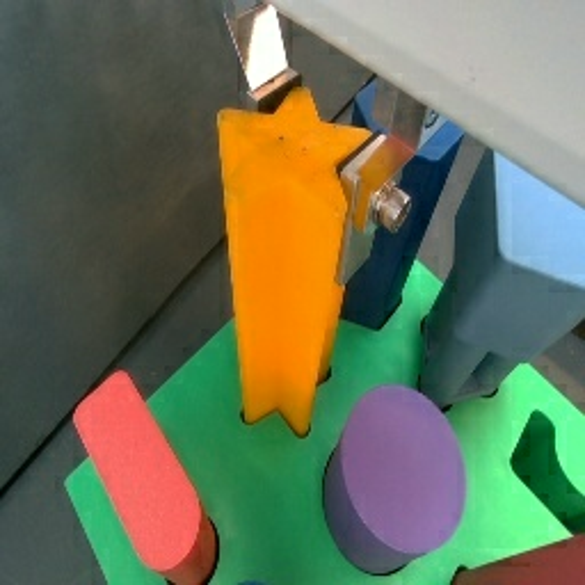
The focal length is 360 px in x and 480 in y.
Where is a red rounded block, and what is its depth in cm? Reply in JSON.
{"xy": [138, 469], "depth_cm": 13.2}
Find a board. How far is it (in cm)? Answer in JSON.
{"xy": [469, 551], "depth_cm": 16.6}
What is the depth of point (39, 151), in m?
0.225
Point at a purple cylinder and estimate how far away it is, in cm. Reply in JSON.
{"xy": [394, 469], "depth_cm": 13.0}
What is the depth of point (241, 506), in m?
0.174
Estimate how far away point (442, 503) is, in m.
0.125
